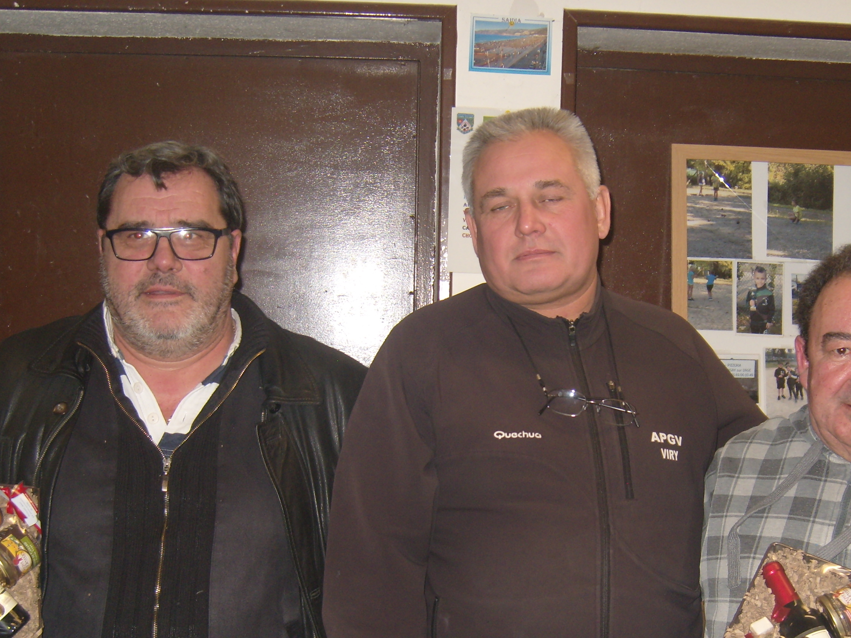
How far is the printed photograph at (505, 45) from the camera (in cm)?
236.0
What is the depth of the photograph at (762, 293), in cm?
249.0
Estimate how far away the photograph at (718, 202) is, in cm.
248.5
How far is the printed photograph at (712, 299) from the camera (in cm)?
248.5
